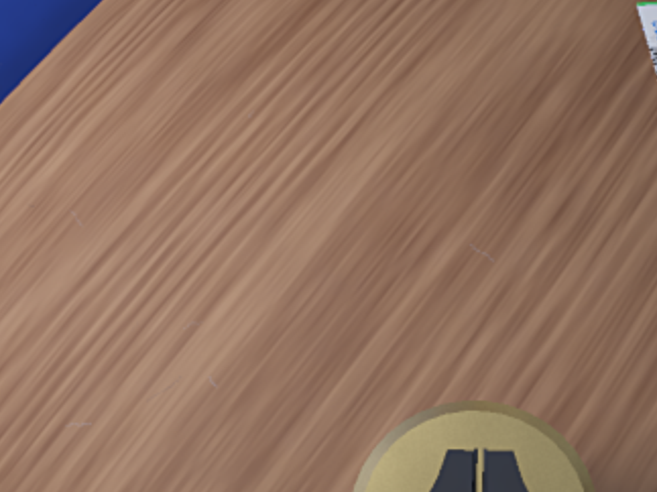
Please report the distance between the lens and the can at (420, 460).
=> 24.1 cm.
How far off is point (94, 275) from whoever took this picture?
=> 40.3 cm.
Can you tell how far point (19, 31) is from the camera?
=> 52.4 cm.
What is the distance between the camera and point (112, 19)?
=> 46.2 cm.
